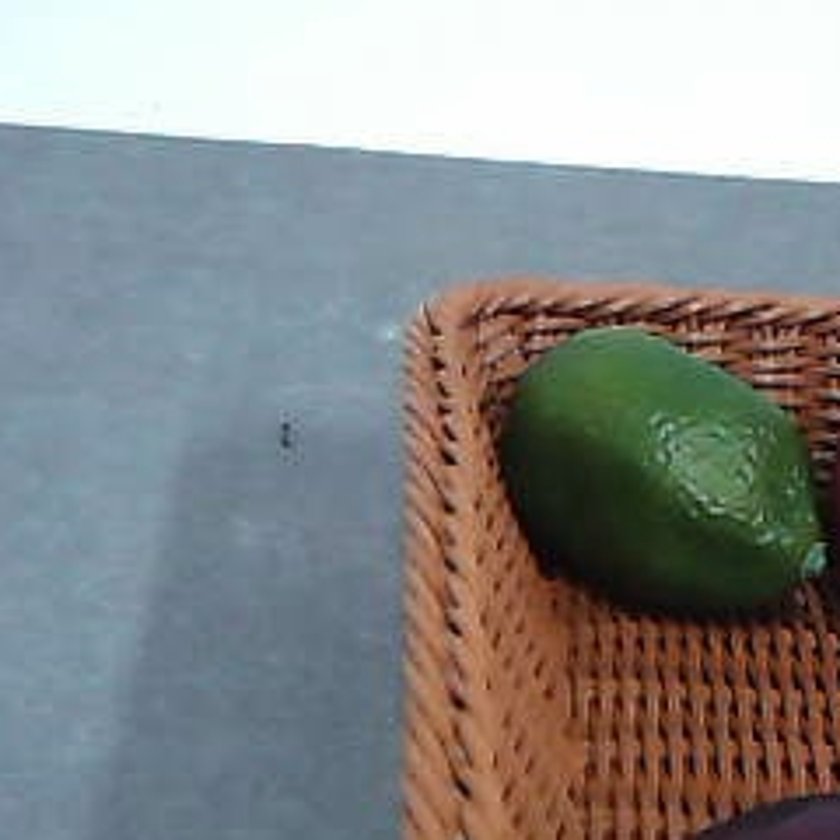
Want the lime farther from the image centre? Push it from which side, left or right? left
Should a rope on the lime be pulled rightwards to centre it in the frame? no
